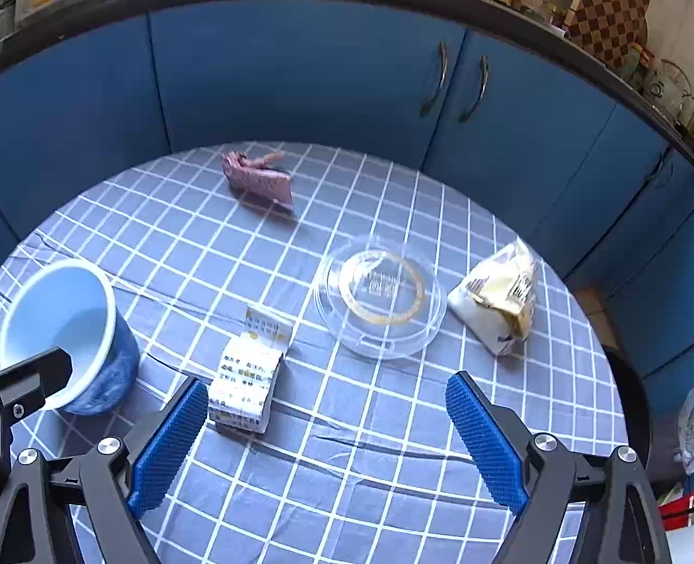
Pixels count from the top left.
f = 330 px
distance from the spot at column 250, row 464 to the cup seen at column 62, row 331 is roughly 6 inches
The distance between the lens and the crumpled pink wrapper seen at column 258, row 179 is 9 inches.
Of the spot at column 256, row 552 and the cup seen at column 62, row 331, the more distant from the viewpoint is the cup seen at column 62, row 331.
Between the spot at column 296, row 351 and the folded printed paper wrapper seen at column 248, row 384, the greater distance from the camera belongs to the spot at column 296, row 351.
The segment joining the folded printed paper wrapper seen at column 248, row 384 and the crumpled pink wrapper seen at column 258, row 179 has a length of 6 inches.
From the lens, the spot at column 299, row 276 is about 8 inches away.
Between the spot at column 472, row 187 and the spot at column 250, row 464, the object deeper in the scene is the spot at column 472, row 187.
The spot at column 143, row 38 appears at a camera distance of 9 inches.
